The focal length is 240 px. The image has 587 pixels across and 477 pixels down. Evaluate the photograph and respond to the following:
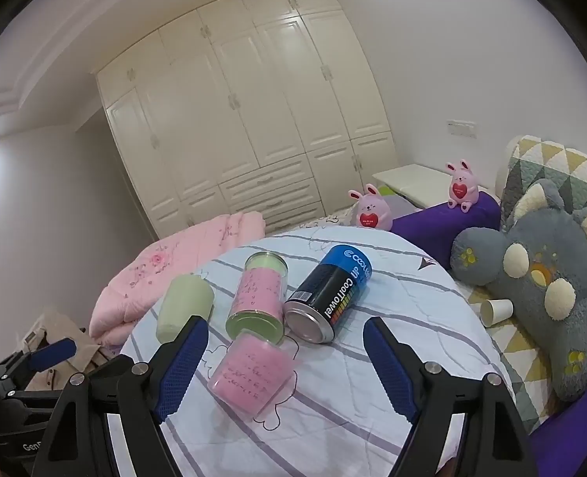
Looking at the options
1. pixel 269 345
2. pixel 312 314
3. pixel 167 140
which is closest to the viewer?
pixel 269 345

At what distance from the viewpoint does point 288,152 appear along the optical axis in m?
1.941

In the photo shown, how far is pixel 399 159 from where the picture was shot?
1.933 meters

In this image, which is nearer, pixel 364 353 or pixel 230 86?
pixel 364 353

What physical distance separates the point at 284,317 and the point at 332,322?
5.5cm

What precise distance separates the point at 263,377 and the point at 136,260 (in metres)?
1.440

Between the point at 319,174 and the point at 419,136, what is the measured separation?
0.915 metres

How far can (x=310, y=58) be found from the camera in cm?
160.4

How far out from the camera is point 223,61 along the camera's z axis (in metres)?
1.569

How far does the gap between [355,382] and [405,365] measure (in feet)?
0.476

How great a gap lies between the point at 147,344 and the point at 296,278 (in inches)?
11.14

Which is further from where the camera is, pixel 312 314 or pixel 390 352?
pixel 312 314

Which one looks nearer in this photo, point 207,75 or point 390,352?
point 390,352

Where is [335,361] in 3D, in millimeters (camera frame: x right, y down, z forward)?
(44, 123, 219)

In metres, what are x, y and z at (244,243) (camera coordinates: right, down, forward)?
(-0.263, 0.024, 1.268)

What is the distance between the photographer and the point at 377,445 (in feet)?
0.410

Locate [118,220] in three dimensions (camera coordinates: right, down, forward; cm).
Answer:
(-238.8, -30.4, 267.5)

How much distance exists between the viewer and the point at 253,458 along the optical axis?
139 mm

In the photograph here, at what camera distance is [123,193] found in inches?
112.84

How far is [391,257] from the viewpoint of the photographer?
1.124 feet

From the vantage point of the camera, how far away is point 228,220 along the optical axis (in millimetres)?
1591

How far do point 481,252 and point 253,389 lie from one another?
0.694m

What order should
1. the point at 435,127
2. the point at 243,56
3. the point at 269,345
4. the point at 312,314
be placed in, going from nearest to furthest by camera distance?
the point at 269,345, the point at 312,314, the point at 435,127, the point at 243,56
